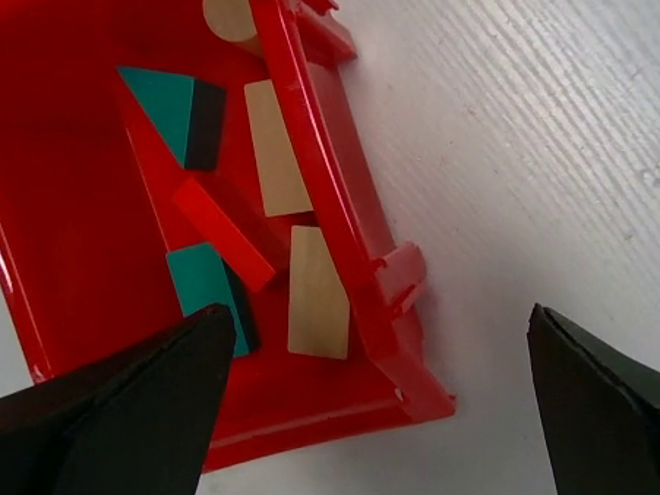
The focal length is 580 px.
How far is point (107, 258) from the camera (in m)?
0.221
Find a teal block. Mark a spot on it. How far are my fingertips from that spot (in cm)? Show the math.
Where the fingertips would meet: at (379, 318), depth ≈ 14.9 cm
Teal block: at (204, 281), depth ≈ 24.0 cm
Forward = object depth − fingertip depth = 24.0 − 14.9 = 9.1 cm
Right of the fingertips ≈ -7.8 cm
Down from the fingertips ≈ -0.5 cm
Total distance = √(forward² + right² + down²) = √(9.1² + (-7.8)² + (-0.5)²) = 12.0 cm
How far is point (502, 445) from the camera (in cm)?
23.9
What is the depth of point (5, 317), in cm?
27.7
